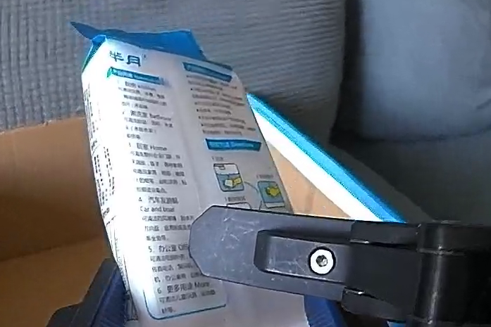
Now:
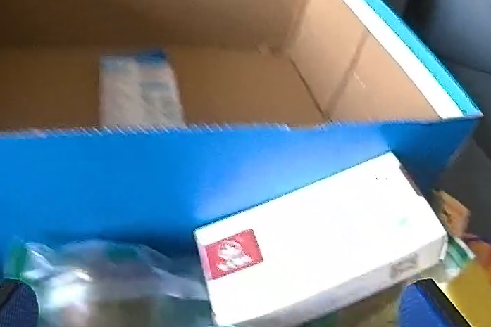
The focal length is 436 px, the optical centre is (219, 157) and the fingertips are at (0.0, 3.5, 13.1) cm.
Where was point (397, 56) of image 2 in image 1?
[339, 203]
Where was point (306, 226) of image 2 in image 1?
out of view
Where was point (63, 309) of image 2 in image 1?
out of view
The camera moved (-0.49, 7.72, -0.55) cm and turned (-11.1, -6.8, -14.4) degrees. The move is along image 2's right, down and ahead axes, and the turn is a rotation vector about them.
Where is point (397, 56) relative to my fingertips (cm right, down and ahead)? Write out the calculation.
Same point in image 1: (339, 203)
Lens distortion: too large to triangulate
Depth by eye ≈ 27.6 cm
Right of the camera ≈ 12.2 cm
Down from the camera ≈ -7.0 cm
Offset = (right, down, depth) - fingertips = (12.2, -7.0, 27.6) - (0.0, 3.5, 13.1) = (12.2, -10.5, 14.5) cm
Between the fingers? no
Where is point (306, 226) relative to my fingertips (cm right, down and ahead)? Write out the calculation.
Same point in image 1: out of view, so can't triangulate
Depth by eye ≈ 19.4 cm
Right of the camera = (x - centre x) * depth / focal length = (306 - 219) * 19.4 / 436 = 3.9 cm
Down from the camera = (y - centre y) * depth / focal length = (226 - 157) * 19.4 / 436 = 3.1 cm
Offset = (right, down, depth) - fingertips = (3.9, 3.1, 19.4) - (0.0, 3.5, 13.1) = (3.9, -0.4, 6.3) cm
Between the fingers? no
